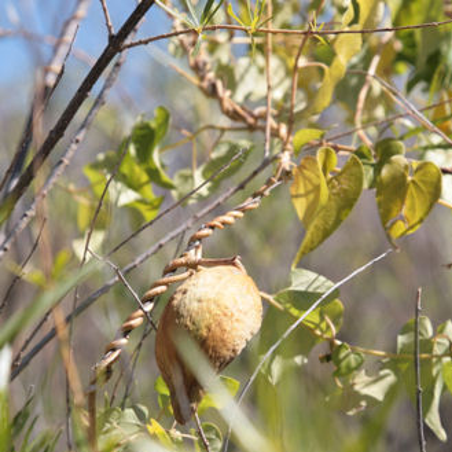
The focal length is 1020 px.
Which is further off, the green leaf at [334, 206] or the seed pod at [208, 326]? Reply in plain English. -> For the green leaf at [334, 206] versus the seed pod at [208, 326], the deeper object is the green leaf.
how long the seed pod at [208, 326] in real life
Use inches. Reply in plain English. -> From one end to the other, the seed pod at [208, 326] is roughly 2.5 in.
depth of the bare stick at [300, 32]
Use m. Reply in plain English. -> Measured from the camera, the bare stick at [300, 32] is 0.438 m away.
